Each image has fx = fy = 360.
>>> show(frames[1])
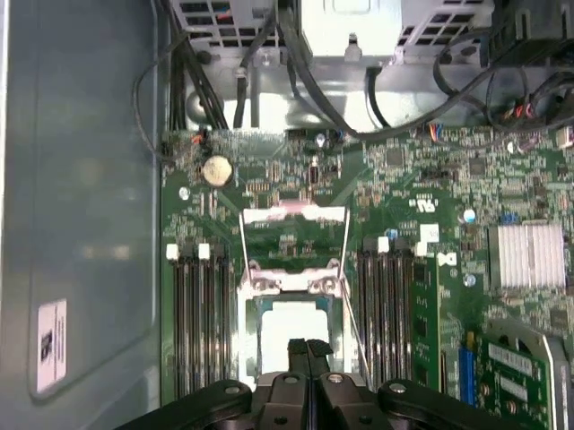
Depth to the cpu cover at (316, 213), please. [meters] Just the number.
0.245
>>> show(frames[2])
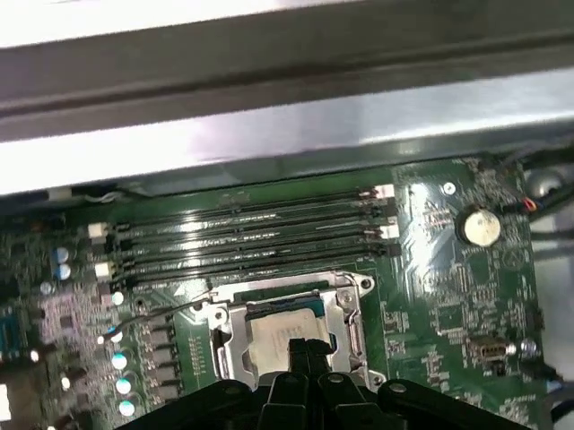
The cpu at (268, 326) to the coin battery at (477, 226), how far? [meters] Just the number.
0.126
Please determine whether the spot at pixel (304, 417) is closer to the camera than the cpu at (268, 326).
Yep
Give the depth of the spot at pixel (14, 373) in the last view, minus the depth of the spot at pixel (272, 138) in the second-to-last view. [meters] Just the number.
-0.068
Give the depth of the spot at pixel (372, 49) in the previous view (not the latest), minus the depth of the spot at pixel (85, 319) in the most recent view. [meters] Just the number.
-0.030
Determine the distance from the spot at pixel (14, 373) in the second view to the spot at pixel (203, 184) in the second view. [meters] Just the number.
0.137
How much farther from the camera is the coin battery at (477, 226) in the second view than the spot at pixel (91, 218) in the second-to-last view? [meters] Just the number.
0.030
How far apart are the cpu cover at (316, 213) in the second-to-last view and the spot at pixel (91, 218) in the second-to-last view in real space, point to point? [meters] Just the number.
0.138
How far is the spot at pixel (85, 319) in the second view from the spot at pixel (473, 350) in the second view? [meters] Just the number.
0.219
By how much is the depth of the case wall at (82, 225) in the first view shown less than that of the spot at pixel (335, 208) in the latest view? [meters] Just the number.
0.041
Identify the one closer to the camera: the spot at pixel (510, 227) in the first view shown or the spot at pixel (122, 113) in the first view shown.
spot at pixel (122, 113) in the first view shown
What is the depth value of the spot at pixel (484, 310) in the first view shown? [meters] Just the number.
0.242
